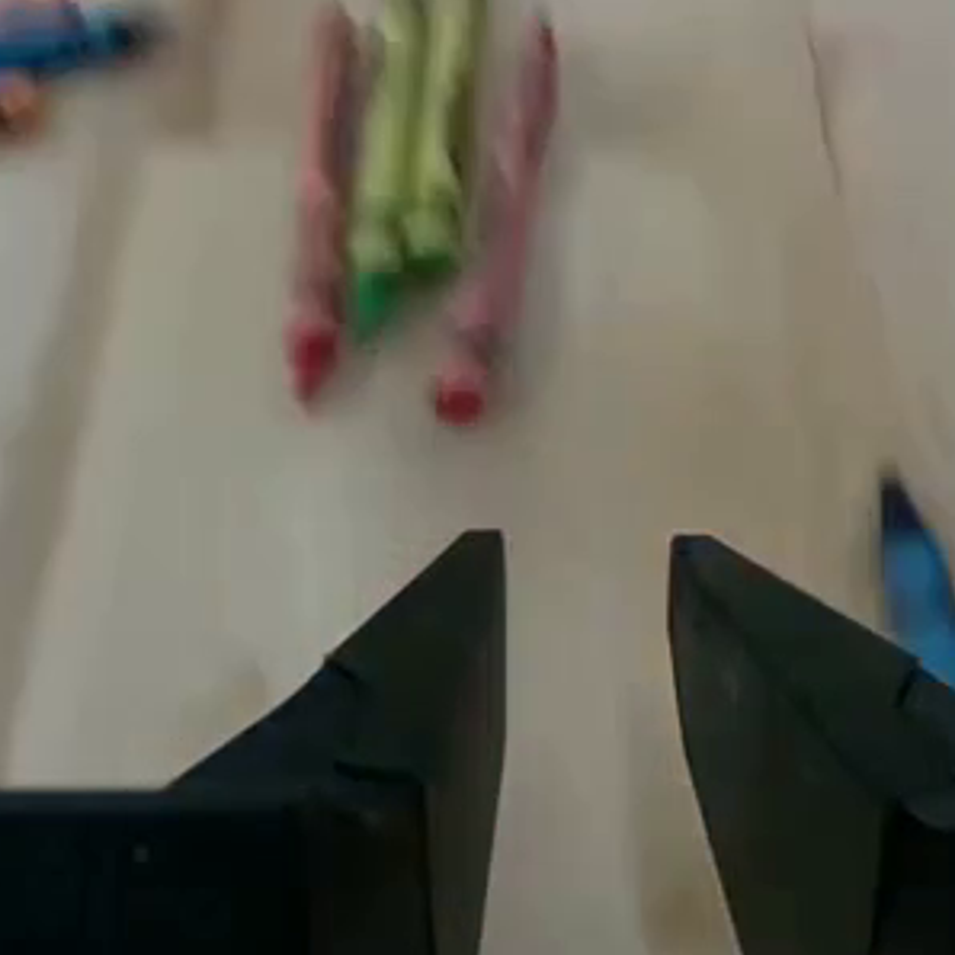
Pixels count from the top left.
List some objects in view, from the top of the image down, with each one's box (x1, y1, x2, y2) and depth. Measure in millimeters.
- red crayon: [285, 0, 356, 404], 171 mm
- red crayon: [433, 16, 558, 426], 171 mm

